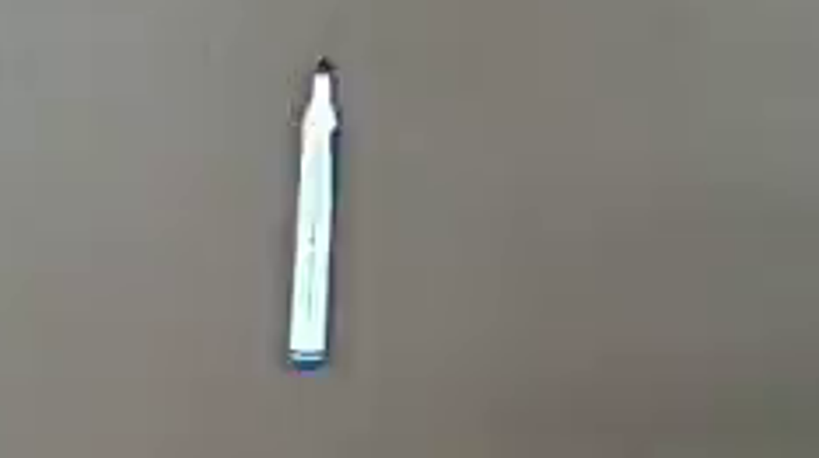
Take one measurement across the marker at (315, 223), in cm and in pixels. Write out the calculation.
True size ≈ 13.7 cm
Endpoints: (308, 368), (324, 61)
Apparent size = sqrt((324 - 308)^2 + (368 - 61)^2) = 307 px
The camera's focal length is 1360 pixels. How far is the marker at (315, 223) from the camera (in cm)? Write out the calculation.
Distance from the camera = focal length * true size / apparent size = 1360 * 13.7 / 307 = 60.7 cm
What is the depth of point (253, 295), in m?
0.62
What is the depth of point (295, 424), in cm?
62.2
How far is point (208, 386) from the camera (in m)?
0.62
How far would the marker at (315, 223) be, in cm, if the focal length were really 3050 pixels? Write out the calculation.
Distance from the camera = focal length * true size / apparent size = 3050 * 13.7 / 307 = 136.1 cm
